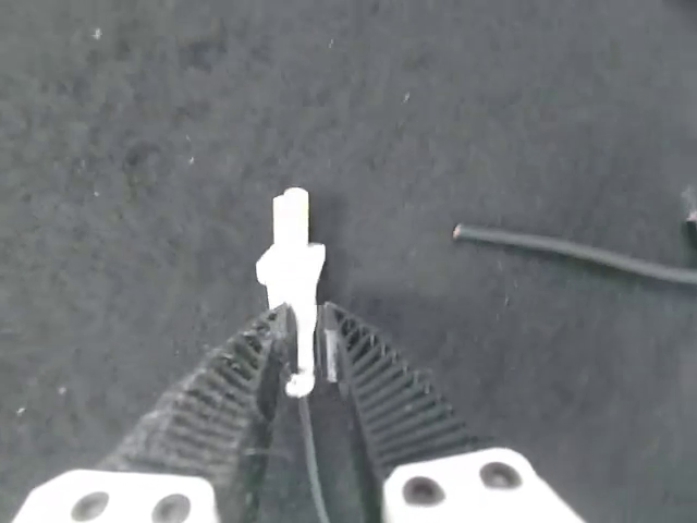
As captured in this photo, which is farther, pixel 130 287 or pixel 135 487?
pixel 130 287

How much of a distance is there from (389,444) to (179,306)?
6.9cm

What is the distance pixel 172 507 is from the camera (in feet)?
0.23

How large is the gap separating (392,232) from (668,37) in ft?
0.32

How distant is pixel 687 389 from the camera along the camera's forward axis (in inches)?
5.86

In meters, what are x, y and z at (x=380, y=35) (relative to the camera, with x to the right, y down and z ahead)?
(0.010, -0.057, 0.130)

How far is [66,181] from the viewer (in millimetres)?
122

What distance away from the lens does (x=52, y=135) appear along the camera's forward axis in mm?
121

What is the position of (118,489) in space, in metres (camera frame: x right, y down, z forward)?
(-0.032, 0.034, 0.071)

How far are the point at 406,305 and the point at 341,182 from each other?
3.8 cm

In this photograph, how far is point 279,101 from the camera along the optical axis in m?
0.13

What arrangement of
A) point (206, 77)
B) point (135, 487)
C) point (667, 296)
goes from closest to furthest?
point (135, 487) < point (206, 77) < point (667, 296)

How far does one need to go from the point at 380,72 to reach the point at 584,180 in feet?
0.21

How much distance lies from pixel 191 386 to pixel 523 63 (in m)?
0.12

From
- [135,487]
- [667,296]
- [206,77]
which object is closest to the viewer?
[135,487]

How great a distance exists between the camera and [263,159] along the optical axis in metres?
0.13

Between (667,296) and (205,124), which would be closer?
(205,124)

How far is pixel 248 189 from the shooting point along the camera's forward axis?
0.420 feet

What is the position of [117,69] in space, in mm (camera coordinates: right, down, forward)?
(-55, -45, 122)

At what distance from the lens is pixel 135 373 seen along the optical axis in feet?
0.42

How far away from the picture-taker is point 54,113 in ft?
0.40

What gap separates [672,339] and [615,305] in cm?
2.2
